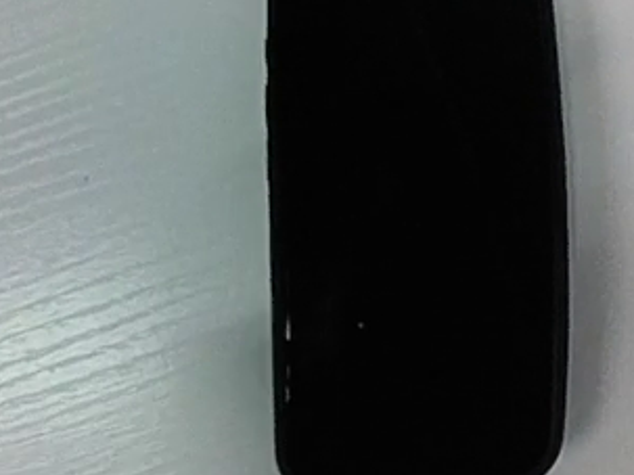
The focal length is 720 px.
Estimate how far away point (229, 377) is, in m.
0.183
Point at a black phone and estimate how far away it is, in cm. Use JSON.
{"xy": [411, 53], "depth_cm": 17.9}
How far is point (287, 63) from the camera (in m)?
0.179
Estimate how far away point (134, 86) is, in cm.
18.6
